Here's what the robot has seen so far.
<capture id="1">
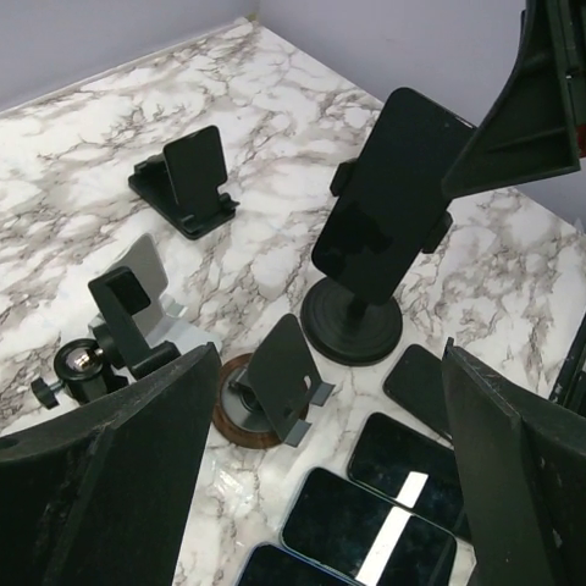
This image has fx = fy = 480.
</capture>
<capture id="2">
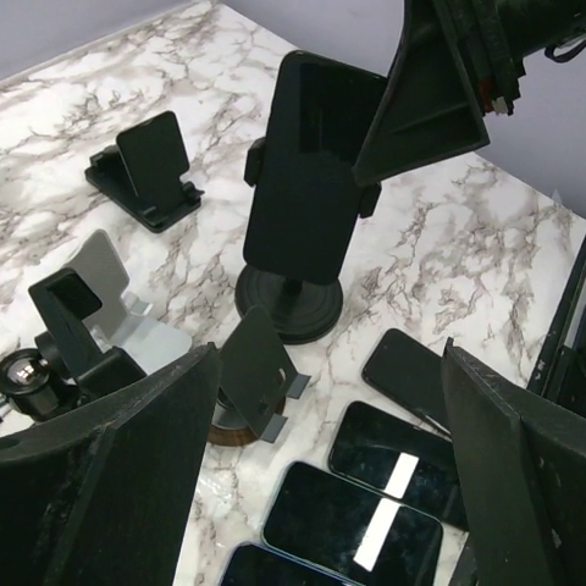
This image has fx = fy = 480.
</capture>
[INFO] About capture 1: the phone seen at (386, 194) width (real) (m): 0.069
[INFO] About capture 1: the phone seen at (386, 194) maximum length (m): 0.148
